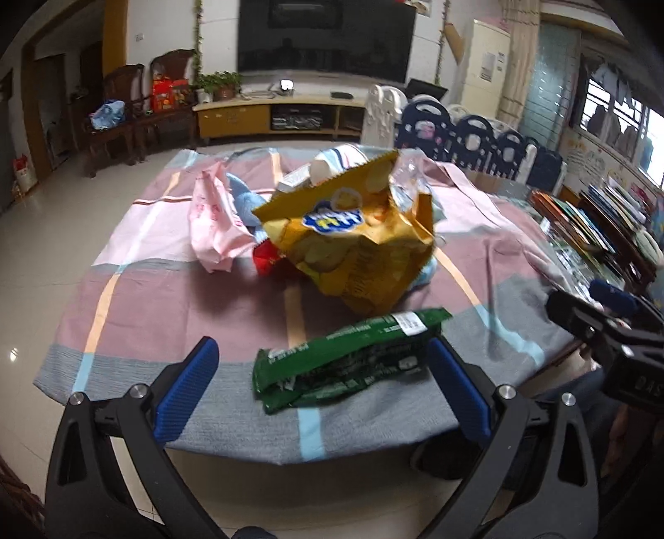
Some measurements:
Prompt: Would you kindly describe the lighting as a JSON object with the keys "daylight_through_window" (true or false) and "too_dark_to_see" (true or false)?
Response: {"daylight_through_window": true, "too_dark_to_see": false}

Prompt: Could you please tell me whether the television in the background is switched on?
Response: No, the television's screen is dark.

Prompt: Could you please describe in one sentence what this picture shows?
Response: A gripper with blue pads is held open in front of a cloth-covered table with several crumpled bags and wrappers on it, in a living room with a television and chairs in the background.

Prompt: I need to know if the point at (439, 236) is closer than 20 cm to the camera. Answer in JSON.
Response: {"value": false}

